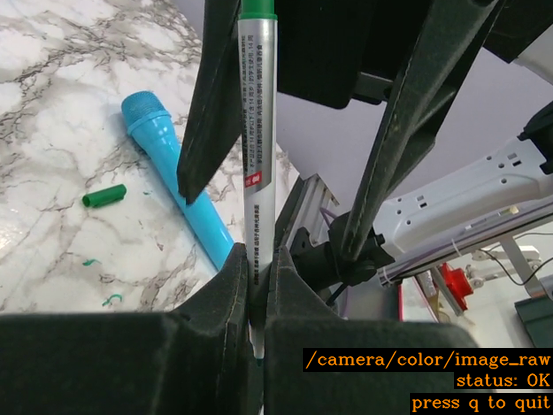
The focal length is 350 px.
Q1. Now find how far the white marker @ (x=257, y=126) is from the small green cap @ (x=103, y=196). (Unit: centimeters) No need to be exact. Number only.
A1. 26

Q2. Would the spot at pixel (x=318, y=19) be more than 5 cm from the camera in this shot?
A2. yes

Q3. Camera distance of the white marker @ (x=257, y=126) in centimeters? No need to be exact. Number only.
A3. 10

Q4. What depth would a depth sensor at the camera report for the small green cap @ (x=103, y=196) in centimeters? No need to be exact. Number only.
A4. 31

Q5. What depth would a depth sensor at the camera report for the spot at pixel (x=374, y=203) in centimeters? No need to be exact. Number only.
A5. 11

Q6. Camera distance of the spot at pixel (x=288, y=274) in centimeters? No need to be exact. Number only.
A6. 11

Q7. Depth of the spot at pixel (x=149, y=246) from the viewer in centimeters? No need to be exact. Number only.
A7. 34

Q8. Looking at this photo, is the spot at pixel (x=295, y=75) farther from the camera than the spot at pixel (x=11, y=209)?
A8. no

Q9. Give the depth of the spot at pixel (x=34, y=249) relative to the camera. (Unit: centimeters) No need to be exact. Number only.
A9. 25

